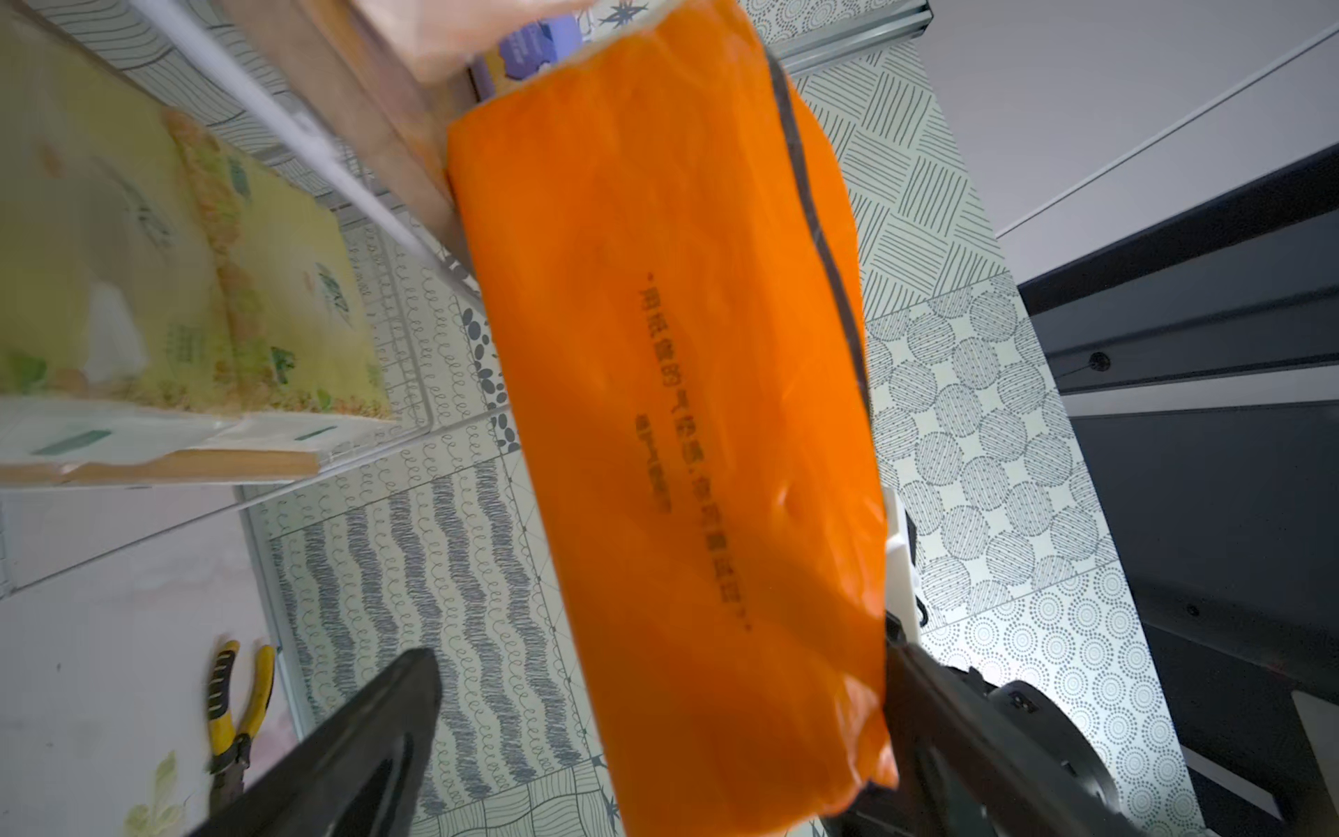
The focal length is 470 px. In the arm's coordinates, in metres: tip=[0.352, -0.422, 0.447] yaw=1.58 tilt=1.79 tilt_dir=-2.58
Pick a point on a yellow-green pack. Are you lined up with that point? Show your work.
Yellow-green pack: pixel (183, 277)
Going straight down, the gripper lands at: (624, 691)
Error right in the picture ≈ -0.156 m
Error up in the picture ≈ 0.052 m
Picture right, in the arm's axes = (cos(yaw), sin(yaw)) = (cos(1.58), sin(1.58)) = (-0.009, 1.000)
Picture up, in the arm's axes = (-sin(yaw), cos(yaw)) = (-1.000, -0.009)
Move = error right × picture right + error up × picture up = -0.156 × (-0.009, 1.000) + 0.052 × (-1.000, -0.009) = (-0.051, -0.156) m
Target = tip + move = (0.352, -0.422) + (-0.051, -0.156) = (0.301, -0.578) m
Distance to move = √((-0.051)² + (-0.156)²) = 0.164 m
Lined up (within 0.02 m)? 0.164 ≥ 0.02, so no
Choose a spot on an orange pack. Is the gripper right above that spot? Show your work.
Orange pack: pixel (674, 364)
Going straight down, the gripper lands at: (624, 691)
Error right in the picture ≈ -0.051 m, after correcting for the viewing angle (in raw pixels, the point is right of the landing spot)
Error up in the picture ≈ -0.016 m, after correcting for the viewing angle (in raw pixels, the point is above the landing spot)
Picture right, in the arm's axes = (cos(yaw), sin(yaw)) = (cos(1.58), sin(1.58)) = (-0.009, 1.000)
Picture up, in the arm's axes = (-sin(yaw), cos(yaw)) = (-1.000, -0.009)
Move = error right × picture right + error up × picture up = -0.051 × (-0.009, 1.000) + (-0.016) × (-1.000, -0.009) = (0.016, -0.051) m
Target = tip + move = (0.352, -0.422) + (0.016, -0.051) = (0.368, -0.473) m
Distance to move = √(0.016² + (-0.051)²) = 0.053 m
Lined up (within 0.02 m)? 0.053 ≥ 0.02, so no
